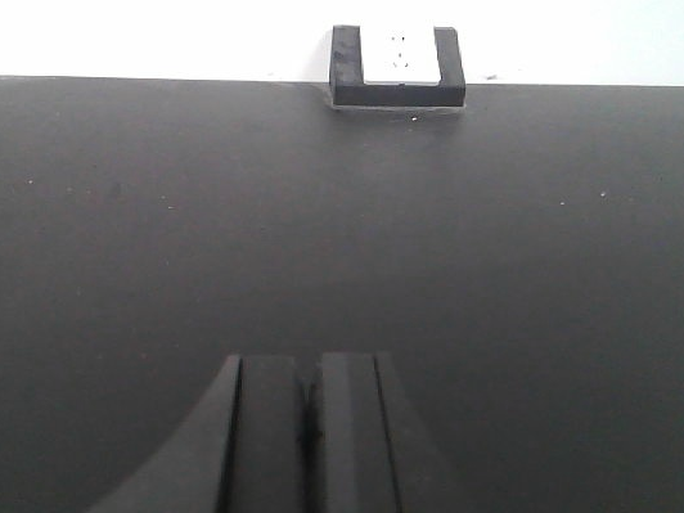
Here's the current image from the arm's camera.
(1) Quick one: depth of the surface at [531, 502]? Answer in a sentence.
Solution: The surface at [531, 502] has a depth from the camera of 282 mm.
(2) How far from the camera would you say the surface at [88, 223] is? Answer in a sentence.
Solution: Measured from the camera, the surface at [88, 223] is 465 mm away.
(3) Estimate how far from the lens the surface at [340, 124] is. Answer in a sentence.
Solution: Measured from the camera, the surface at [340, 124] is 660 mm away.
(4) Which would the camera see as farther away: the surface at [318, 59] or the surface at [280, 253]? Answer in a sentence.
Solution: For the surface at [318, 59] versus the surface at [280, 253], the deeper object is the surface at [318, 59].
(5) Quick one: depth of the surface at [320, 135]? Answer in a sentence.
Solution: In camera coordinates, the surface at [320, 135] has a depth of 634 mm.
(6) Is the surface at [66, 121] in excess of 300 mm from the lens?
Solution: yes
